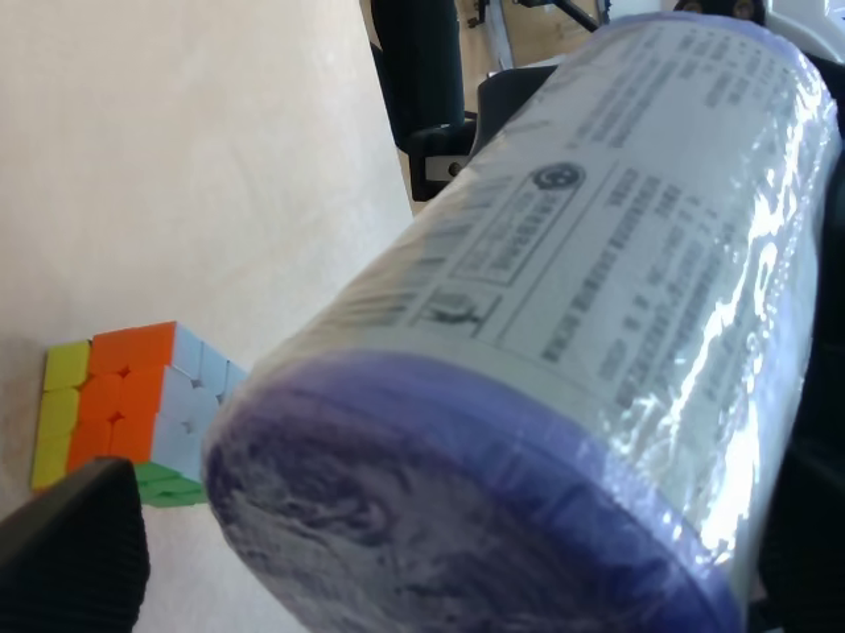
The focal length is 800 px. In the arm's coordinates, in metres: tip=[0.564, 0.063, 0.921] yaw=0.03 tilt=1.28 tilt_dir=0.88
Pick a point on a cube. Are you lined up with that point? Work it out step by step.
Cube: pixel (136, 394)
Spot straight below the gripper: left of the image
Offset right in the image ≈ 0.093 m
Offset up in the image ≈ 0.067 m
Image right, in the arm's axes = (cos(yaw), sin(yaw)) = (cos(0.03), sin(0.03)) = (1.000, 0.030)
Image up, in the arm's axes = (-sin(yaw), cos(yaw)) = (-0.030, 1.000)
Move = offset right · image right + offset up · image up = 0.093 · (1.000, 0.030) + 0.067 · (-0.030, 1.000) = (0.091, 0.070) m
Target = tip + move = (0.564, 0.063) + (0.091, 0.070) = (0.655, 0.133) m
Distance to move = √(0.091² + 0.070²) = 0.115 m
Lined up (within 0.02 m)? 0.115 ≥ 0.02, so no
